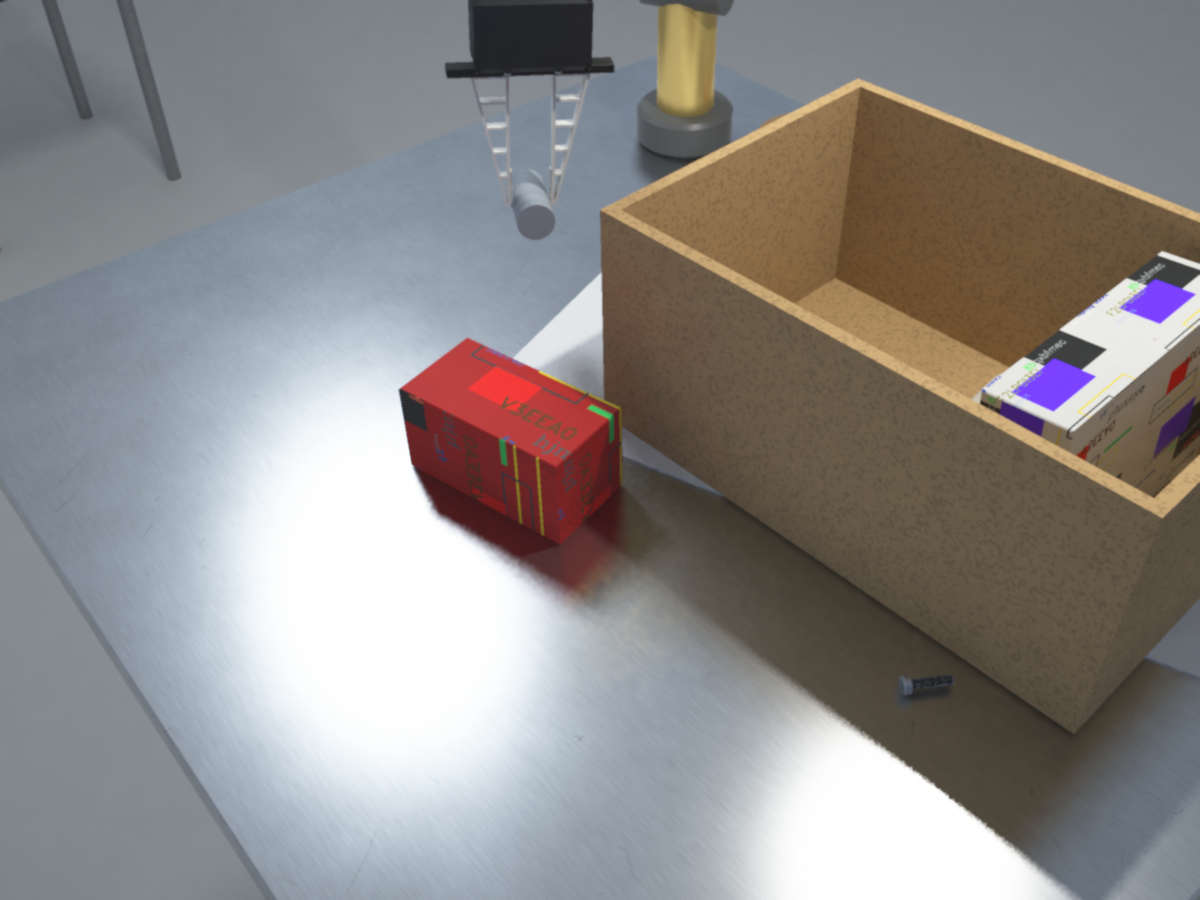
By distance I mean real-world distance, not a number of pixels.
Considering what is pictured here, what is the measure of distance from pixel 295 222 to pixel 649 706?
1.985ft

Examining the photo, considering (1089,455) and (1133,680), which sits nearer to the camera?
(1089,455)

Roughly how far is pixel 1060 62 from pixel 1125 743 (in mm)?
2503

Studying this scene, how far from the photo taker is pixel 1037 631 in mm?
664

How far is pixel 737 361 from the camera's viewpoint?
0.746 metres

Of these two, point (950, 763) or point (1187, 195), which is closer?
point (950, 763)

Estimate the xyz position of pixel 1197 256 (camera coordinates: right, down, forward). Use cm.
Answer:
(37.1, -12.0, 76.4)

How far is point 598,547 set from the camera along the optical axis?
0.795 metres

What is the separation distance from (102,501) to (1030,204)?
0.662 metres

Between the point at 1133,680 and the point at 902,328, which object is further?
the point at 902,328

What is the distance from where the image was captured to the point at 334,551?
2.614 ft

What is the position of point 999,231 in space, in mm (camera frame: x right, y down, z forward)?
(281, -154, 866)

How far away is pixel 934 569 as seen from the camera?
0.702 meters

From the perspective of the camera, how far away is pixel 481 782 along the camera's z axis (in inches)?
26.27

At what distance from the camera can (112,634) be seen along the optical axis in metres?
0.749

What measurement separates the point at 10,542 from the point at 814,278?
1.290m

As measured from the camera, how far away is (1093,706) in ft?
2.235
